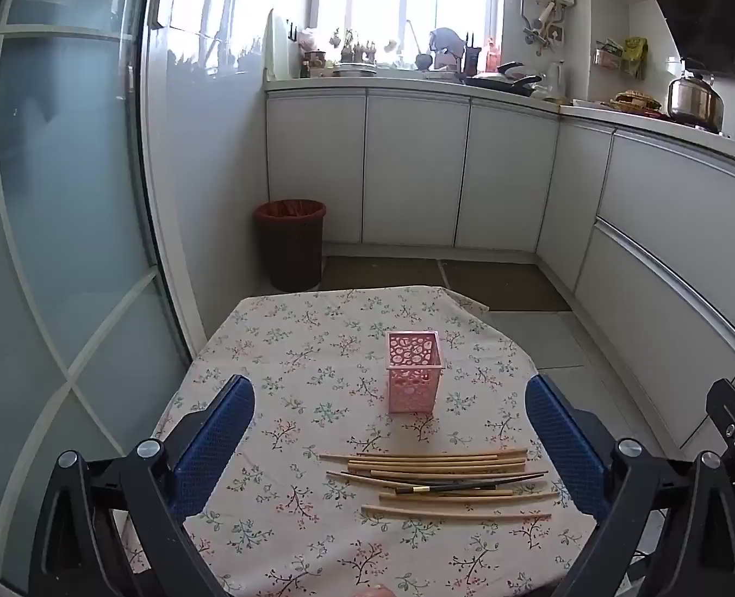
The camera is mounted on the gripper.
**Question:** Give the range difference of the spot at 394,114 relative to the spot at 643,125.
1: 78.4 cm
2: 115.7 cm
3: 53.2 cm
**Answer:** 3

**Question:** From the camera, how far is the spot at 253,249?
1: 198.0 cm
2: 326.6 cm
3: 538.6 cm
4: 120.1 cm
**Answer:** 4

**Question:** Quick check: how far is the spot at 488,406 from the spot at 253,249?
1: 50.0 cm
2: 101.1 cm
**Answer:** 2

**Question:** is the spot at 389,26 nearer to camera compared to the spot at 300,363
1: No
2: Yes
**Answer:** 1

**Question:** Range to the spot at 425,74?
1: 303.1 cm
2: 67.1 cm
3: 142.6 cm
**Answer:** 3

**Question:** How far off is the spot at 488,406 from whoever took this picture?
1: 137.2 cm
2: 28.3 cm
3: 81.1 cm
4: 47.9 cm
**Answer:** 4

